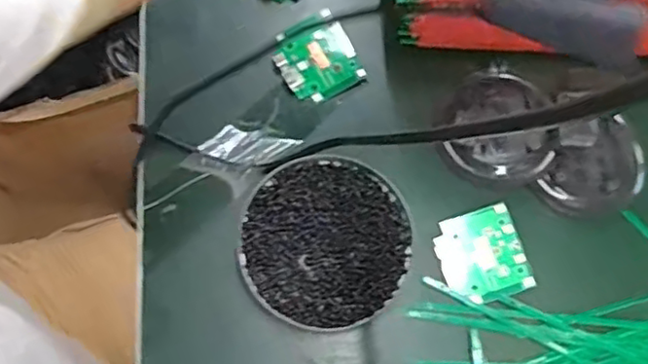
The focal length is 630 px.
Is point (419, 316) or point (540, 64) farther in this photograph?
point (540, 64)

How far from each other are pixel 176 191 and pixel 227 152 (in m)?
0.044

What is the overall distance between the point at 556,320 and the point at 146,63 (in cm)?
34.6

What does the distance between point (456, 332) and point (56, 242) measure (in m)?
0.431

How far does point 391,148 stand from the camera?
440 mm

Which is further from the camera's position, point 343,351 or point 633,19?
point 343,351

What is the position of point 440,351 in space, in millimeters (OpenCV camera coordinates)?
(76, 110, 407)

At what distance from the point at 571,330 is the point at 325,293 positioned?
16.6 cm

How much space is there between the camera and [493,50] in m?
0.460

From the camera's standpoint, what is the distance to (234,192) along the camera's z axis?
1.409ft

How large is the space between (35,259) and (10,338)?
32.2 cm

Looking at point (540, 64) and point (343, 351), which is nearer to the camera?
point (343, 351)

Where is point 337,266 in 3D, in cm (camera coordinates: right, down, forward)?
(0.8, 5.4, 40.3)

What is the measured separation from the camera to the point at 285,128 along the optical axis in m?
0.451

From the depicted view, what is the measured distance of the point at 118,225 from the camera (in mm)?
647

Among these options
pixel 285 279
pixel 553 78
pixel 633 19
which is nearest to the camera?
pixel 633 19

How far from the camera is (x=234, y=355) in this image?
0.408m

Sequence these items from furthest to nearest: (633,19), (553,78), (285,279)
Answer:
(553,78)
(285,279)
(633,19)

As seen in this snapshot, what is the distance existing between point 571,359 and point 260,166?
0.244 metres

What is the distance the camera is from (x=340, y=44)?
46.1 centimetres

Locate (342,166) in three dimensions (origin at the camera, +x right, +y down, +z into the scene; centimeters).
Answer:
(1.2, -1.0, 42.6)

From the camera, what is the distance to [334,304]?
39.6 centimetres

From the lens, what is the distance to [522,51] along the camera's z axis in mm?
458
